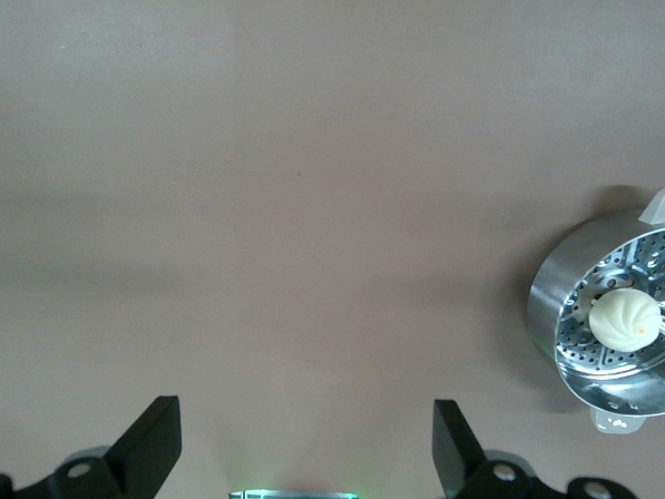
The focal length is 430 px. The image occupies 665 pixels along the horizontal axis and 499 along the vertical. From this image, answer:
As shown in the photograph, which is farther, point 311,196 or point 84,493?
point 311,196

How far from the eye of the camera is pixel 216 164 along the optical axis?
492 mm

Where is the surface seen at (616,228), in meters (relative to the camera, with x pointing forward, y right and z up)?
(0.461, 0.310, 0.022)

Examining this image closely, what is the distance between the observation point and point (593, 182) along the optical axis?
0.497 meters

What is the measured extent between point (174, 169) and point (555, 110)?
43.2cm

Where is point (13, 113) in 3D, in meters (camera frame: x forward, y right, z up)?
(0.476, -0.350, 0.150)

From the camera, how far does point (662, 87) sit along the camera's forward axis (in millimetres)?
463

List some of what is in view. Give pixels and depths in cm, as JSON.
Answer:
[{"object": "perforated steel steamer bowl", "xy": [548, 300], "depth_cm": 49.0}, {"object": "pale bun", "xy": [623, 319], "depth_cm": 50.0}]

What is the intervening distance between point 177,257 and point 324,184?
0.663 feet

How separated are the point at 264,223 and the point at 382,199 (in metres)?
0.142

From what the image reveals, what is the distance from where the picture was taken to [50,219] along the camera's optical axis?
515 millimetres

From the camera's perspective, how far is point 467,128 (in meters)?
0.478

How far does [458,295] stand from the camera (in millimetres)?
544

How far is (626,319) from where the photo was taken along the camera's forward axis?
1.634 ft

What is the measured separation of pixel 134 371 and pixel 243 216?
0.887 feet

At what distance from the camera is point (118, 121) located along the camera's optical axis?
47.8 centimetres

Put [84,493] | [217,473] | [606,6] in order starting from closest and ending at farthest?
[84,493] → [606,6] → [217,473]

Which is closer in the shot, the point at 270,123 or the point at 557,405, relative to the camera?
the point at 270,123
